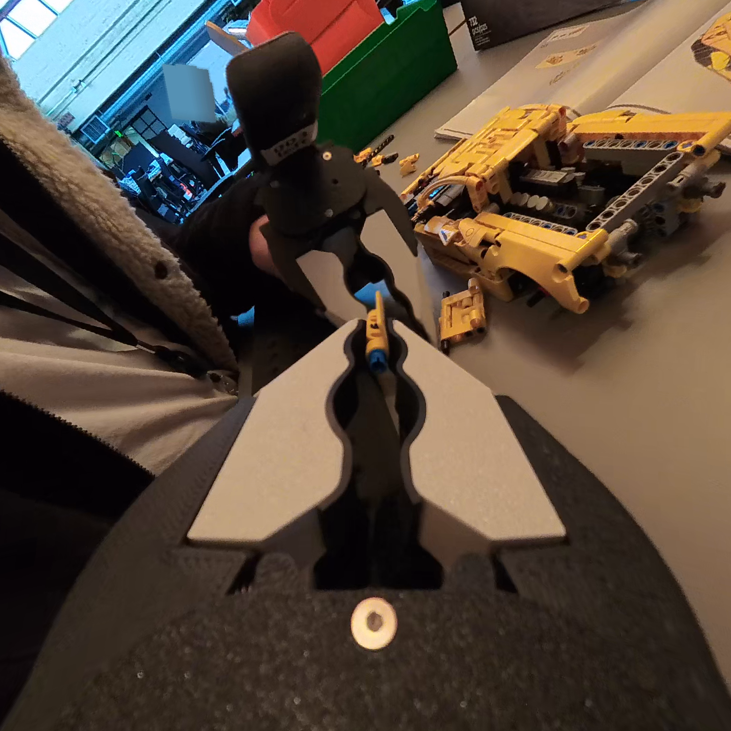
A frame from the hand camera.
Camera distance of point (40, 32)?
[A] 97.3 centimetres
[B] 213.9 centimetres
[C] 470.4 centimetres
[D] 44.2 centimetres
=> [C] 470.4 centimetres
What is the Euclidean distance between point (40, 32) and point (245, 436)?
[A] 726.1 centimetres
[B] 369.5 centimetres
[C] 2802.9 centimetres
[D] 1426.6 centimetres
=> [A] 726.1 centimetres
How far off is point (354, 213) from whoever took this picture?
[A] 25.3 centimetres
[B] 49.6 centimetres
[C] 12.9 centimetres
=> [A] 25.3 centimetres
Which one is less deep in the scene, point (449, 71) or point (94, 284)?
[A] point (449, 71)
[B] point (94, 284)
=> [B] point (94, 284)
